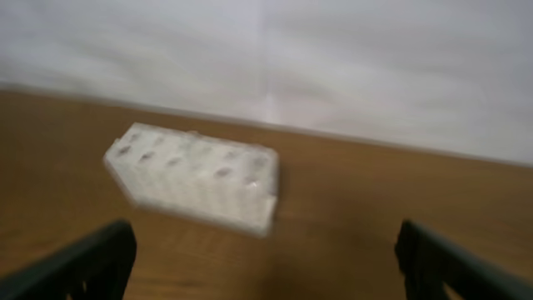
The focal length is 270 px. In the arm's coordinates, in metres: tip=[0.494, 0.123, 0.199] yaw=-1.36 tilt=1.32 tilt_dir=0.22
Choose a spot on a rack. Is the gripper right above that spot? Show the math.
Rack: pixel (196, 180)
Where the gripper would land: below the picture
Offset right in the picture ≈ -0.077 m
Offset up in the picture ≈ 0.132 m
Picture right, in the arm's axes = (cos(yaw), sin(yaw)) = (cos(-1.36), sin(-1.36)) = (0.209, -0.978)
Picture up, in the arm's axes = (-sin(yaw), cos(yaw)) = (0.978, 0.209)
Move = offset right * picture right + offset up * picture up = -0.077 * (0.209, -0.978) + 0.132 * (0.978, 0.209) = (0.113, 0.103) m
Target = tip + move = (0.494, 0.123) + (0.113, 0.103) = (0.607, 0.226) m
Distance to move = sqrt(0.113^2 + 0.103^2) = 0.153 m
Lined up (within 0.02 m)? 0.153 >= 0.02, so no
